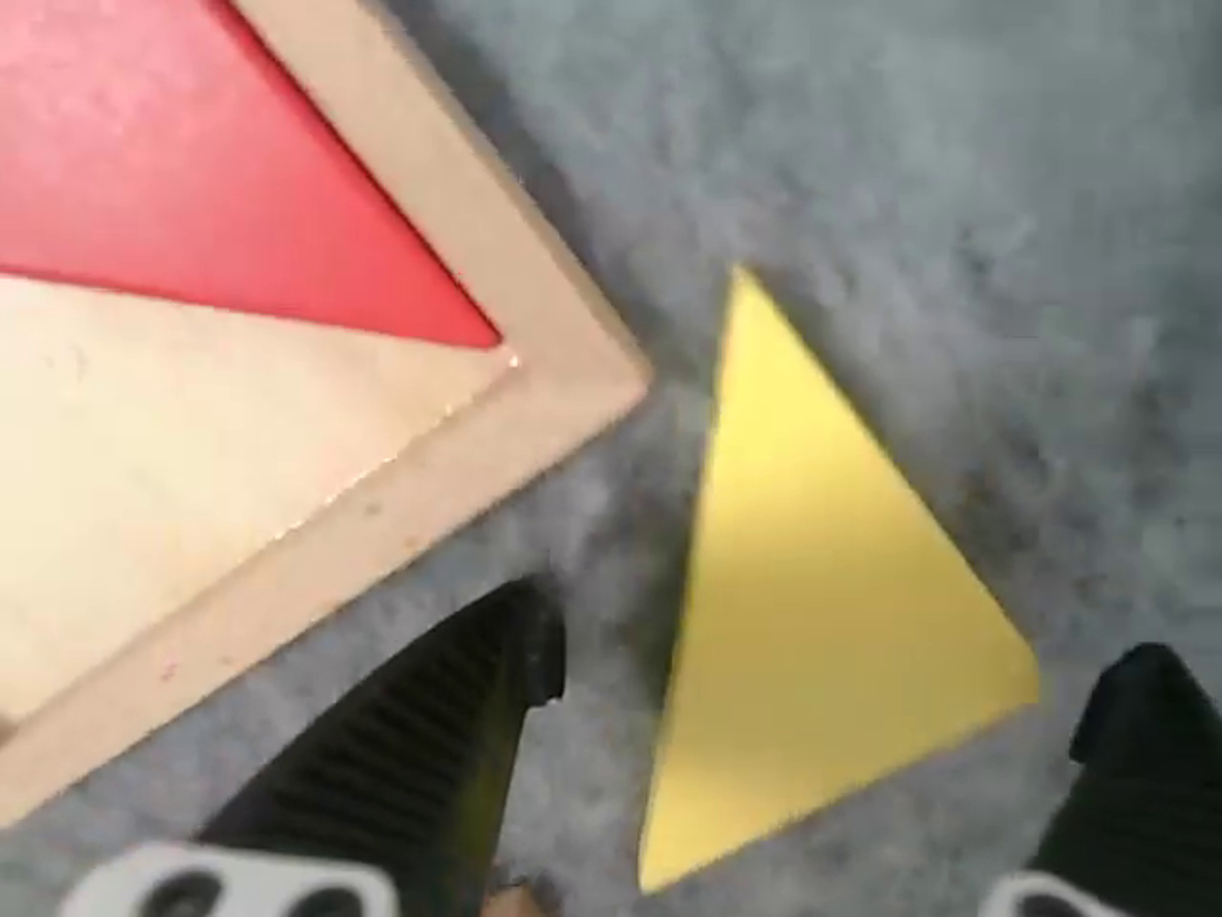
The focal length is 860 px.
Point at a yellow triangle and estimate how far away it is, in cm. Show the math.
Pixel: (823, 595)
Endpoints: (687, 578), (1015, 631)
Span in the image = √((1015 − 687)² + (631 − 578)²) = 332 px
Physical span ≈ 4.2 cm
Depth = focal length × physical span / span in the image = 860 × 4.2 / 332 = 10.9 cm
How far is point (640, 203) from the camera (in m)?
0.096
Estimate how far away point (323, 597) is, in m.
0.105
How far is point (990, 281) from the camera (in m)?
0.099
